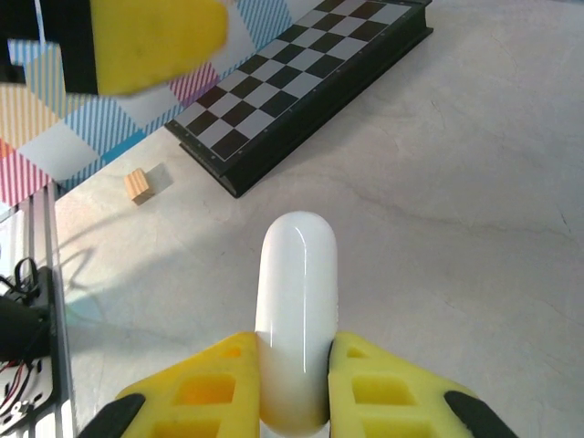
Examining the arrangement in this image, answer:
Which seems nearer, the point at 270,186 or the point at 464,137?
the point at 464,137

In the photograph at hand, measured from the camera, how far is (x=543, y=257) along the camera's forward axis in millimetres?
273

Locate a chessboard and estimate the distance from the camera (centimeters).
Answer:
(300, 82), 45.5 centimeters

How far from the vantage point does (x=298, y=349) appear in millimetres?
82

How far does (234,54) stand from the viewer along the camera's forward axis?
25.86 inches

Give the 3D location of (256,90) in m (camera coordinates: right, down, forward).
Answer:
(-0.041, -0.174, 0.480)

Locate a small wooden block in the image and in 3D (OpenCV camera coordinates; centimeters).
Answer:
[139, 185], at (-20.7, -4.8, 49.9)

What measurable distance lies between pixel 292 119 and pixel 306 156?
0.154 feet

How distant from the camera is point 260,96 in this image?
470 millimetres

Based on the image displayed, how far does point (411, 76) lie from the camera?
17.70 inches

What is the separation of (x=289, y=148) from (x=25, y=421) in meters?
0.400

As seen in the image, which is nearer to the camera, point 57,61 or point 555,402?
point 555,402

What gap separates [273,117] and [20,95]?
40.6 centimetres

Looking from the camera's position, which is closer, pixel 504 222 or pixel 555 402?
pixel 555 402

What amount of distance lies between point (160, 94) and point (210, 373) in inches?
26.03

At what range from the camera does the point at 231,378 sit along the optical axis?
0.070 m

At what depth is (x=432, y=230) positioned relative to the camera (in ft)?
1.047

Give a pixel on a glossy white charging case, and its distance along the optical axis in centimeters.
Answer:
[297, 291], 8.7 centimeters

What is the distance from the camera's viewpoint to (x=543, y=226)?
28.6 centimetres

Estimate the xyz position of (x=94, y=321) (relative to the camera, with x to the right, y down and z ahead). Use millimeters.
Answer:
(-218, 114, 402)
